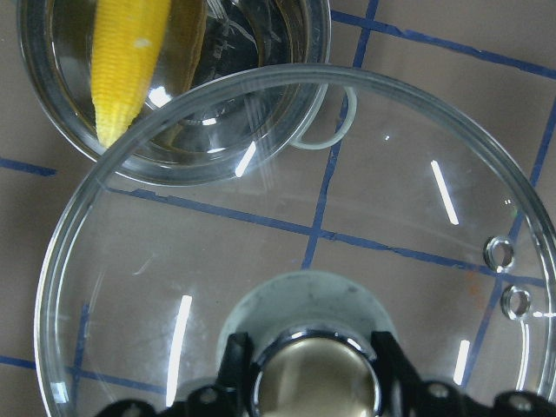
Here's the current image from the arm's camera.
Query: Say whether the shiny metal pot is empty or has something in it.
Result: The metal pot has a yellow corn cob in it.
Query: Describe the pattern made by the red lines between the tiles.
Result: a grid, but the lines are blue
Query: Based on this photo, what's the distance between the spot at pixel (x=348, y=370) and the lid at (x=347, y=227)?
Result: 0.35 meters
Query: Of the spot at pixel (x=348, y=370) and the lid at (x=347, y=227), is the latter farther from the camera? (Y/N)
Result: Y
Query: In three-dimensional space, how far apart are the spot at pixel (x=284, y=394) and the spot at pixel (x=440, y=367)?
Result: 0.45 meters
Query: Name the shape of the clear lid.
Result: round
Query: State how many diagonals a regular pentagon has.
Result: five
